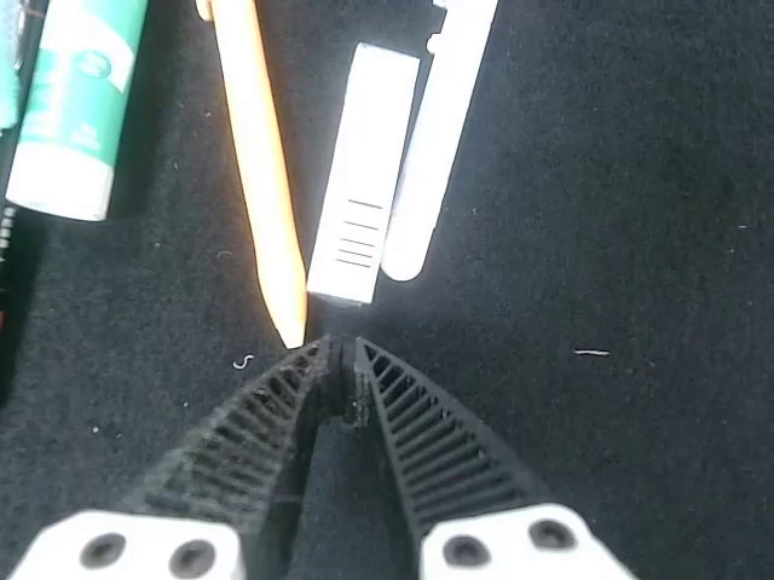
Prompt: Is the eraser small enough across to fit a 28 mm opening?
Response: Yes.

Prompt: Tell me the actual length of the eraser. I need it in millimeters. A rough figure will do. Reply in plain English.
Response: Along its longest axis, the eraser measures 60 mm.

Prompt: How far from the camera would you say the eraser is? I need it in millimeters. A rough figure will do. Reply in plain English.
Response: From the viewpoint of this photo, the eraser is 128 mm away.

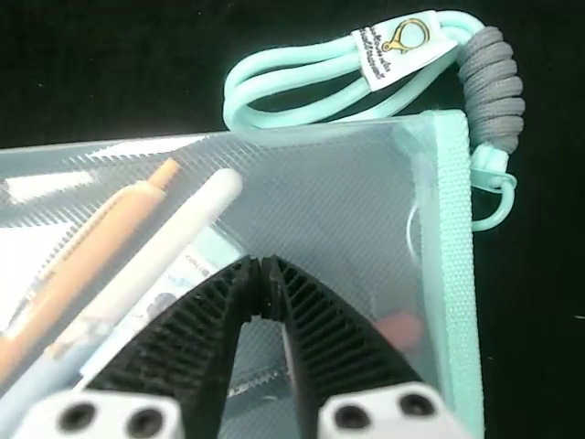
Prompt: How far from the camera would you say the orange pen @ (82, 265) is? I need it in millimeters. A rough figure will do. Reply in plain English.
Response: From the viewpoint of this photo, the orange pen @ (82, 265) is 138 mm away.

